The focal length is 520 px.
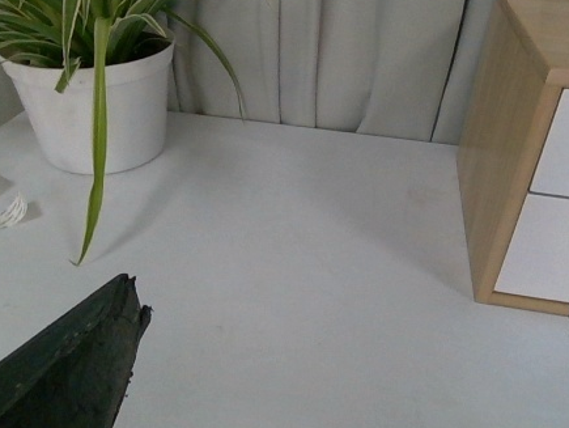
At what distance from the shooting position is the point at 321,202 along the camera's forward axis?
56.2 cm

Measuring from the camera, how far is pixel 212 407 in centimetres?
35.7

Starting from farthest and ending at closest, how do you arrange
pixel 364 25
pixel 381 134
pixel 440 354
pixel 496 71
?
pixel 381 134
pixel 364 25
pixel 496 71
pixel 440 354

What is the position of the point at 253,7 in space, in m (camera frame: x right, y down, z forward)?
(-0.037, -0.242, 0.605)

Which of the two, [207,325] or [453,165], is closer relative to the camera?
[207,325]

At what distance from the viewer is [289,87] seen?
669 millimetres

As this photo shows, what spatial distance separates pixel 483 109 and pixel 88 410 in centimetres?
51.2

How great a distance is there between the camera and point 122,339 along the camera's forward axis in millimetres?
94

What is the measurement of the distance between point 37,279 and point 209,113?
0.348 m

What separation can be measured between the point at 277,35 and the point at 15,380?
60.2 centimetres

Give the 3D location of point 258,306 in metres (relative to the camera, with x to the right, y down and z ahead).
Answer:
(-0.021, 0.077, 0.436)

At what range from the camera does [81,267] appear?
465 mm

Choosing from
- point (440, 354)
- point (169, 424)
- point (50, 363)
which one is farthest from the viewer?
point (440, 354)

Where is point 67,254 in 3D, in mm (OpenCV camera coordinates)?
(-195, 36, 477)

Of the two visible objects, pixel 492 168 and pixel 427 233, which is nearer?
pixel 492 168

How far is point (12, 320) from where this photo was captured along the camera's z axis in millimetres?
416

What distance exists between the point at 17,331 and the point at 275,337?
0.198m

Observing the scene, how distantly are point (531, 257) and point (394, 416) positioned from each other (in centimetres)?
16.4

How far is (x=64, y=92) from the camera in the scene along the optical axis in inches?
19.83

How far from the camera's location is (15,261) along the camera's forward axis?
468 millimetres

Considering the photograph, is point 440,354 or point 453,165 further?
point 453,165

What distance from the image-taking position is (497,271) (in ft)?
1.369

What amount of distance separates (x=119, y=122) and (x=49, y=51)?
0.093m
